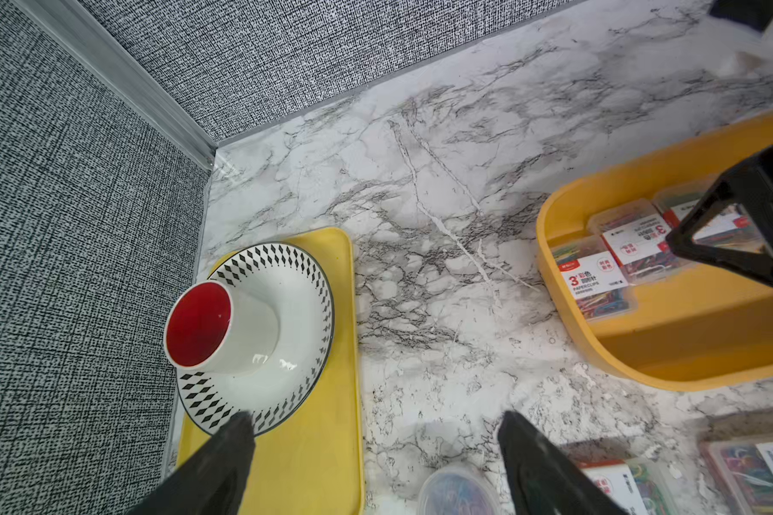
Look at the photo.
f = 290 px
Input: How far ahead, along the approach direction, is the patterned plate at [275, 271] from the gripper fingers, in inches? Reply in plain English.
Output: Depth-wise, along the approach, the patterned plate at [275, 271] lies in front of the fingers by 10.0 inches.
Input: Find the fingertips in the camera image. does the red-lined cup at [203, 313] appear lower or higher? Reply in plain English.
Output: The red-lined cup at [203, 313] is higher in the camera image.
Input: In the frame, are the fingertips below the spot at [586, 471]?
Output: Nope.
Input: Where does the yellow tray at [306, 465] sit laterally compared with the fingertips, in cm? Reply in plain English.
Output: Relative to the jaws, the side-to-side position of the yellow tray at [306, 465] is 6.4 centimetres left.
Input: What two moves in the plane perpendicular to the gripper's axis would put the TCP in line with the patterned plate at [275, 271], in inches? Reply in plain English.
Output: To center the patterned plate at [275, 271] on the tool axis, the gripper moves 4.7 inches left and 3.3 inches down.
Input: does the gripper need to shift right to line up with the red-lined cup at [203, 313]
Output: nope
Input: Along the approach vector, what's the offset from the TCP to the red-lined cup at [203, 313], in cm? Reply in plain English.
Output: Along the gripper's pointing direction, the red-lined cup at [203, 313] lies ahead of the fingertips by 19.3 centimetres.
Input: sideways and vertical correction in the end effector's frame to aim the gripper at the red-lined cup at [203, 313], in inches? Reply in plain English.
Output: The in-plane displacement from the gripper axis to the red-lined cup at [203, 313] amounts to 7.2 inches left and 3.9 inches down.
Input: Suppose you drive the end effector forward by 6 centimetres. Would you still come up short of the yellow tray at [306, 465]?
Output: yep
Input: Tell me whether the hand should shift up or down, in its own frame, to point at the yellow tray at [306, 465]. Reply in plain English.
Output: To aim directly at the yellow tray at [306, 465], the end effector must shift, in its own frame, down.
